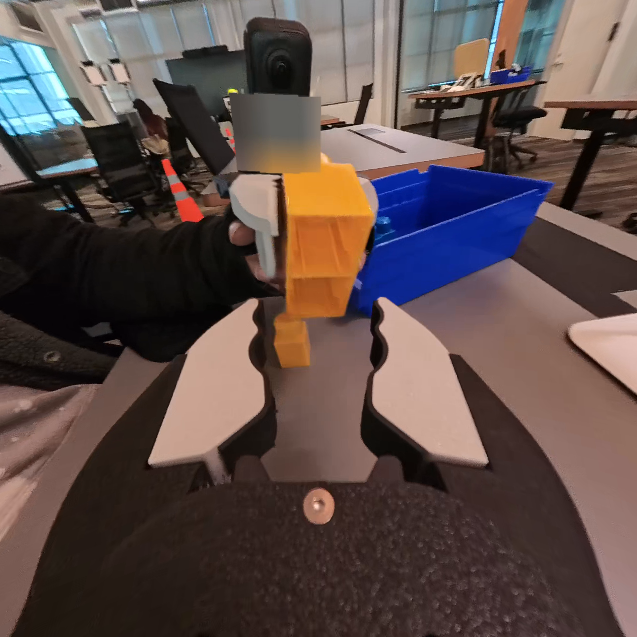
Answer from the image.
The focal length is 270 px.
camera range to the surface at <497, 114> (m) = 2.99
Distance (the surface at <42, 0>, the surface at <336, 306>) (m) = 7.73
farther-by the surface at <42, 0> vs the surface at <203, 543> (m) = 4.13
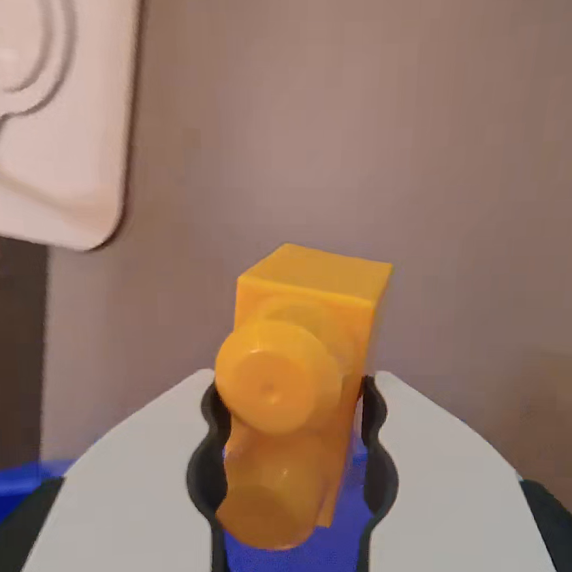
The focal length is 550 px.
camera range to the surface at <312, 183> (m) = 0.31
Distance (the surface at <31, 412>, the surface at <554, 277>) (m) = 0.34
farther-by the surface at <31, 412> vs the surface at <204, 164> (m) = 0.05
